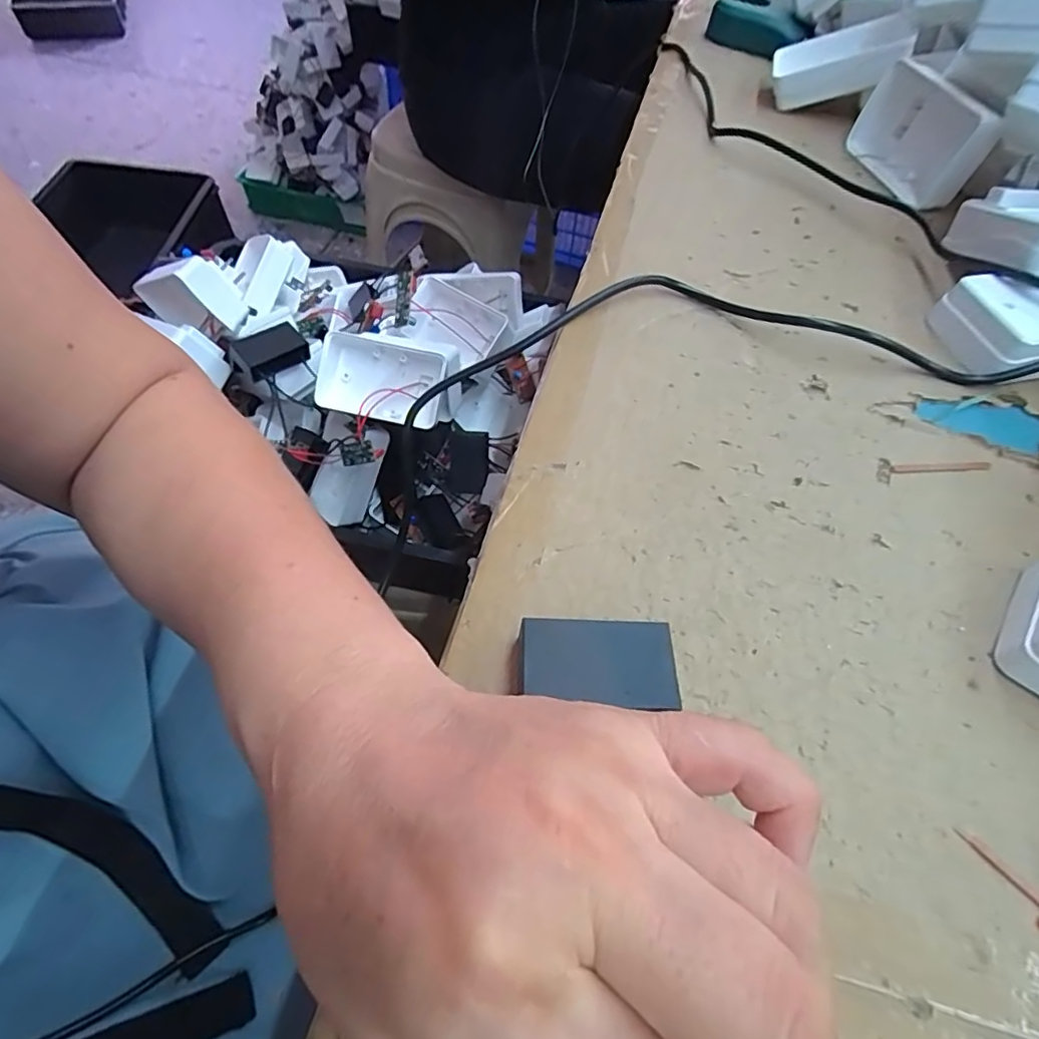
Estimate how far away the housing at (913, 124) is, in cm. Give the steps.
Edges: (868, 98), (974, 173)
True span ≈ 8.4 cm
Span in pixels = √((974 − 868)² + (173 − 98)²) = 130 px
Focal length ≈ 580 px
Depth = focal length × true span / span in pixels = 580 × 8.4 / 130 = 37.5 cm
